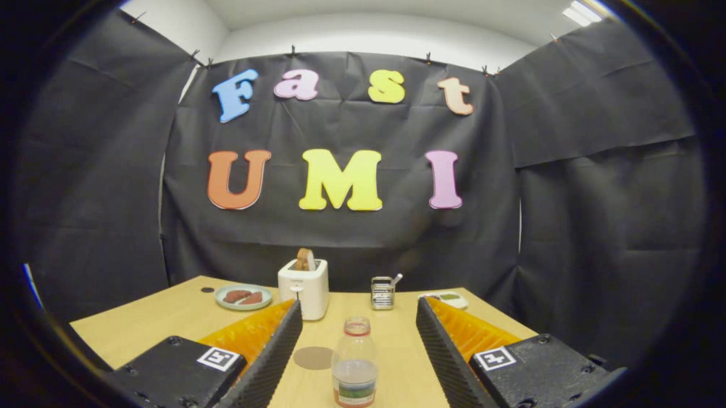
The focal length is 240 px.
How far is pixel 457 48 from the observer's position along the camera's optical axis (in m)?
1.235

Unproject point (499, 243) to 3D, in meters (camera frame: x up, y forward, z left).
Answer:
(-0.203, 0.952, -0.630)

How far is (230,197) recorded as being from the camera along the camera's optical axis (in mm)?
920

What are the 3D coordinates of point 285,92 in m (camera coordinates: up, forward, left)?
(0.650, 1.037, 0.387)

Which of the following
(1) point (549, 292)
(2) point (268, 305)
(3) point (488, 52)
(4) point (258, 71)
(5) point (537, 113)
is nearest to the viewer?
(2) point (268, 305)

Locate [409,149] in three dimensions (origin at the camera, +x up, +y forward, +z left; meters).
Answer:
(0.279, 1.017, -0.204)

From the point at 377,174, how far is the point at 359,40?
111.8 centimetres

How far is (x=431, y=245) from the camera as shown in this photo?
37.07 inches

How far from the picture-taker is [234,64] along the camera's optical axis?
3.474ft

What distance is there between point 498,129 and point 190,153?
1.575 meters

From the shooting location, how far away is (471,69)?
116.5 cm

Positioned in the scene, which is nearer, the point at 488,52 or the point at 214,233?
the point at 214,233

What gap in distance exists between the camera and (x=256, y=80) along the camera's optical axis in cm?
104.4

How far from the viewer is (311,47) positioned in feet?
3.799

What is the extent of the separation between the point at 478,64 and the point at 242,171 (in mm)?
1648

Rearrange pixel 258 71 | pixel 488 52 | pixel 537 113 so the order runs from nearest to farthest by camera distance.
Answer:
1. pixel 537 113
2. pixel 258 71
3. pixel 488 52

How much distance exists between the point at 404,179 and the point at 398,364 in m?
0.786

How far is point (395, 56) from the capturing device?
44.91 inches

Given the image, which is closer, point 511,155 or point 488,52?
point 511,155

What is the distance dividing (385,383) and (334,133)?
1.033m

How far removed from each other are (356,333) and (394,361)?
10.00 inches

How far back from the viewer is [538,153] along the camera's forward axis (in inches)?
34.86

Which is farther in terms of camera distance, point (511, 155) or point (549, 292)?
point (511, 155)
